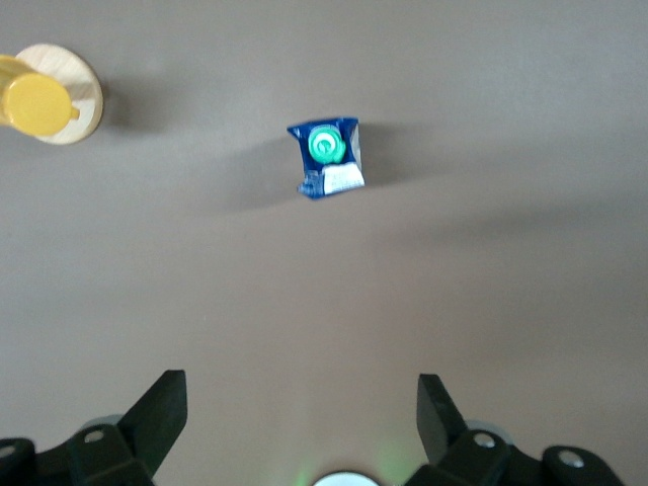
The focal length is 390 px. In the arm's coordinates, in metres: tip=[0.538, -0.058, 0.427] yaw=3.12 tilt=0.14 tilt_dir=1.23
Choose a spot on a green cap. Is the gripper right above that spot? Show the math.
Green cap: pixel (327, 147)
Where the gripper would land: (332, 225)
Error right in the image ≈ 0.004 m
Error up in the image ≈ 0.107 m
Image right, in the arm's axes = (cos(yaw), sin(yaw)) = (cos(3.12), sin(3.12)) = (-1.000, 0.022)
Image up, in the arm's axes = (-sin(yaw), cos(yaw)) = (-0.022, -1.000)
Move = error right × image right + error up × image up = 0.004 × (-1.000, 0.022) + 0.107 × (-0.022, -1.000) = (-0.006, -0.107) m
Target = tip + move = (0.538, -0.058) + (-0.006, -0.107) = (0.532, -0.165) m
Length of the move = √((-0.006)² + (-0.107)²) = 0.107 m
Lined up (within 0.02 m)? 0.107 ≥ 0.02, so no
